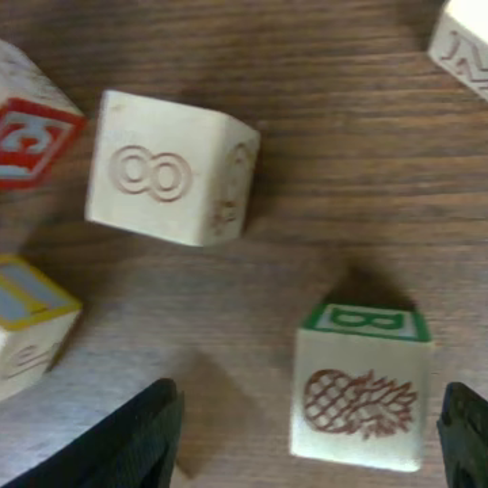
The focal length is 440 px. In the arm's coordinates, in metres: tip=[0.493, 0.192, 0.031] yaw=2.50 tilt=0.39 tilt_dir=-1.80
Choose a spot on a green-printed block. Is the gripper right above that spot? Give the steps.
Green-printed block: pixel (340, 319)
Where the gripper would land: (309, 397)
Gap right in the picture ≈ 0.005 m
Gap up in the picture ≈ 0.015 m
Picture right, in the arm's axes = (cos(yaw), sin(yaw)) = (cos(2.50), sin(2.50)) = (-0.801, 0.598)
Picture up, in the arm's axes = (-sin(yaw), cos(yaw)) = (-0.598, -0.801)
Move = gap right * picture right + gap up * picture up = 0.005 * (-0.801, 0.598) + 0.015 * (-0.598, -0.801) = (-0.013, -0.009) m
New position = tip + move = (0.493, 0.192) + (-0.013, -0.009) = (0.480, 0.183) m
Distance to move = sqrt((-0.013)^2 + (-0.009)^2) = 0.016 m
Lined up (within 0.02 m)? 0.016 < 0.02, so yes
